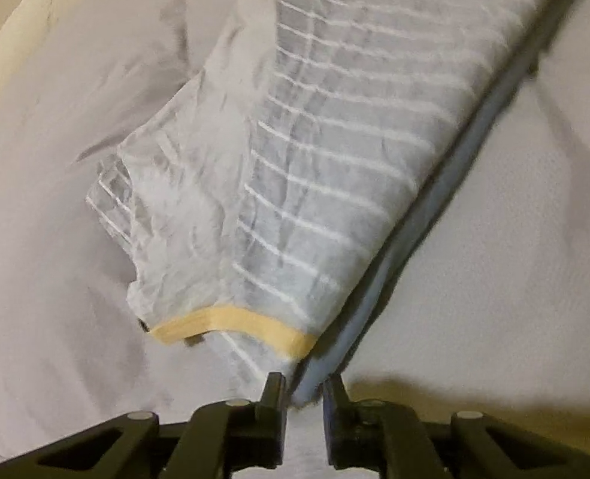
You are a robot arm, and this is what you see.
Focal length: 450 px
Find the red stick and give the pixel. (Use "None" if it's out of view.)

None

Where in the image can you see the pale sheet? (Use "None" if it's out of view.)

<582, 192>

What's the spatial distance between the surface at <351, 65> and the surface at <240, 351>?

17.4 cm

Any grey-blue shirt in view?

Yes

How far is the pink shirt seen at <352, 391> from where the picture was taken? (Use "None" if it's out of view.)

None

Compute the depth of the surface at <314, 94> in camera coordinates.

26.1 cm

